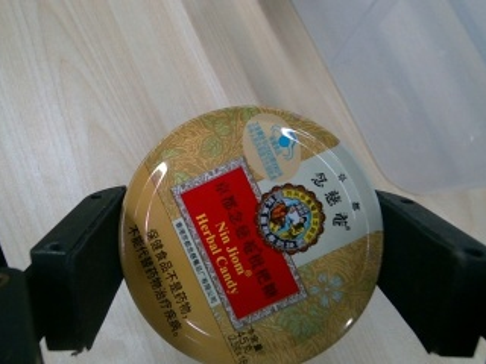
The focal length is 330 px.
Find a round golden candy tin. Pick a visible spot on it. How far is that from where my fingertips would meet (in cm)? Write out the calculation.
Where the fingertips would meet: pixel (238, 201), depth: about 11.2 cm
Round golden candy tin: pixel (251, 223), depth: about 7.4 cm
Ahead = object depth - fingertip depth = 7.4 - 11.2 = -3.8 cm
Right of the fingertips: about 0.0 cm
Down from the fingertips: about 0.3 cm
Total distance = sqrt(ahead^2 + right^2 + down^2) = sqrt((-3.8)^2 + 0.0^2 + 0.3^2) = 3.8 cm
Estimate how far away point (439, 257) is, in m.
0.065
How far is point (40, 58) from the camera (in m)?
0.191
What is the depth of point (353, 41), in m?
0.176
